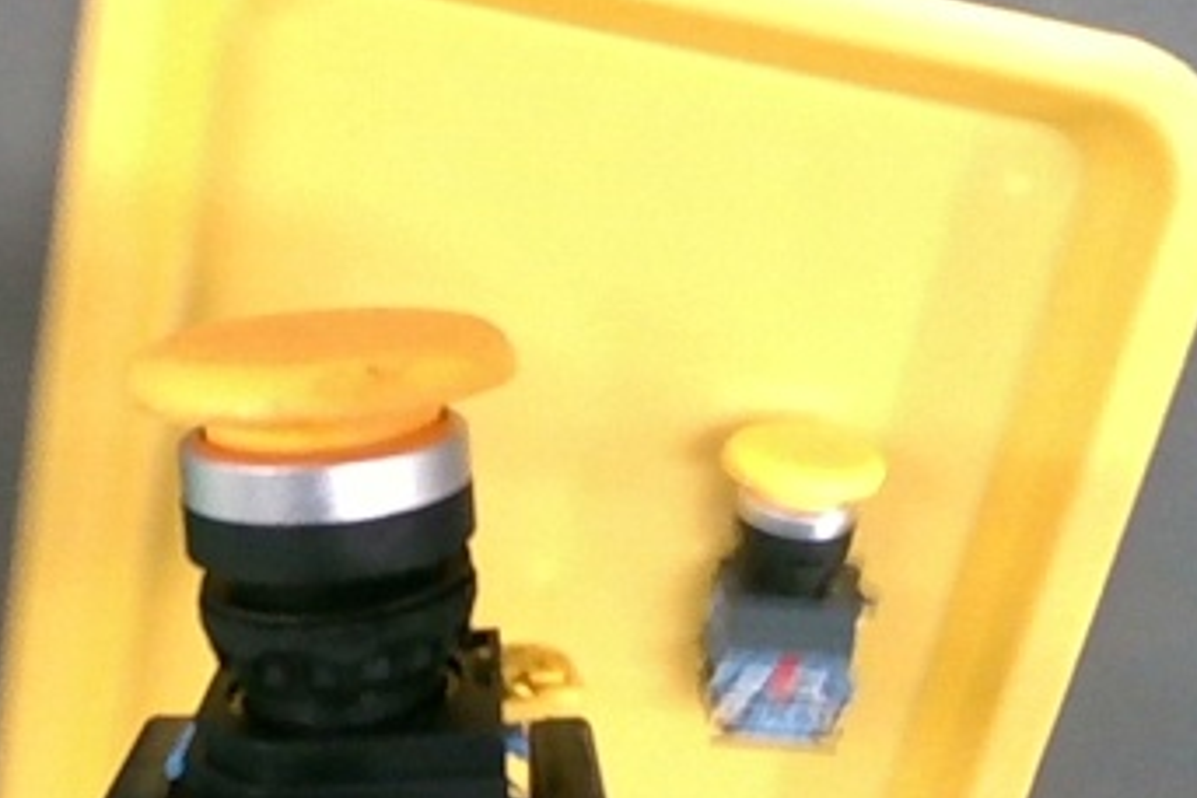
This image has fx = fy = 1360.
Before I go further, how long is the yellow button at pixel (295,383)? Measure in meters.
I'd say 0.039 meters.
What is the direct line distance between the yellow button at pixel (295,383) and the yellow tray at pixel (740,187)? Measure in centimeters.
Just about 22.7 centimeters.
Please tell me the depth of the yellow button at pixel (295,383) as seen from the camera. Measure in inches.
Close to 5.3 inches.
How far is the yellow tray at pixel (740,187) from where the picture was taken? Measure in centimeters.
The depth is 33.8 centimeters.
